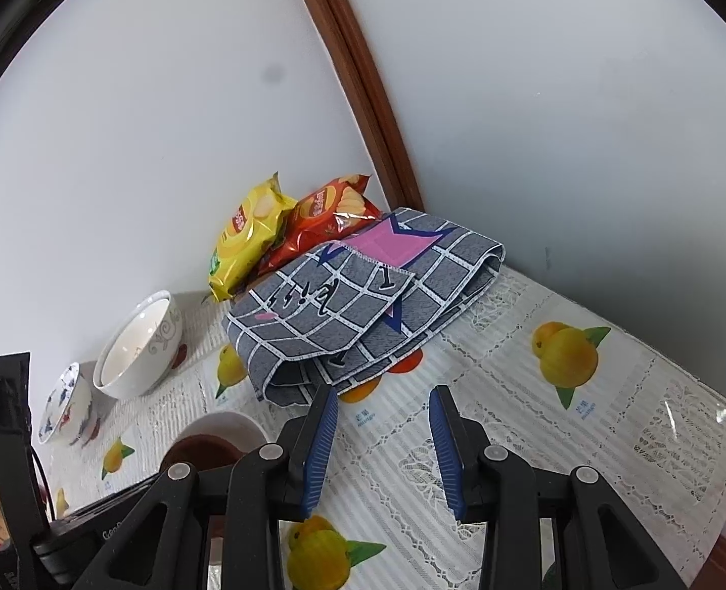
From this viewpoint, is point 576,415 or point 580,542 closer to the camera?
point 580,542

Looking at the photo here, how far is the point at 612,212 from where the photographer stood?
9.91 inches

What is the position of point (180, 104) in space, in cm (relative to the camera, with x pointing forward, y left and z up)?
(36.8, 29.8, 31.0)

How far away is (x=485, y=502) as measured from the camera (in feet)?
0.193

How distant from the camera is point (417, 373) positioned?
0.247 m

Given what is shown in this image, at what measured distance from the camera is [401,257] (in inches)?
12.55

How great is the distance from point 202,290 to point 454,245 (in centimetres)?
44.6

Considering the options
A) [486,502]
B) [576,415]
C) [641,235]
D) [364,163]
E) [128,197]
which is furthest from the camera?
[364,163]

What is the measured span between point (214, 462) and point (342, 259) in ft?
0.781

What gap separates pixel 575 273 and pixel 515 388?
0.251m

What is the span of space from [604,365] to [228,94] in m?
0.604

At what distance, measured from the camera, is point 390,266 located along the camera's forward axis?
30.9 centimetres

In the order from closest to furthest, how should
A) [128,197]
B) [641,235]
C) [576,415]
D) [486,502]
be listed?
[486,502], [576,415], [641,235], [128,197]

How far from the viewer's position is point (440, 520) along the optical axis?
0.507 feet

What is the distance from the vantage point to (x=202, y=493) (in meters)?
0.062

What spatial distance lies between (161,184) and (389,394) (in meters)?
0.472

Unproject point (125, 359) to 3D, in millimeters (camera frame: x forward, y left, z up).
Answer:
(410, 410, -101)

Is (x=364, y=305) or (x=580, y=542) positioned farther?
(x=364, y=305)

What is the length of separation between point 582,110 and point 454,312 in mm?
251

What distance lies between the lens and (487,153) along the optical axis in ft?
1.235

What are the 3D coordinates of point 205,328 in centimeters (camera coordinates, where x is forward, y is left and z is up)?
(42.8, 23.9, -4.7)

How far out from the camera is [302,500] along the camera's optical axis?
2.49 inches
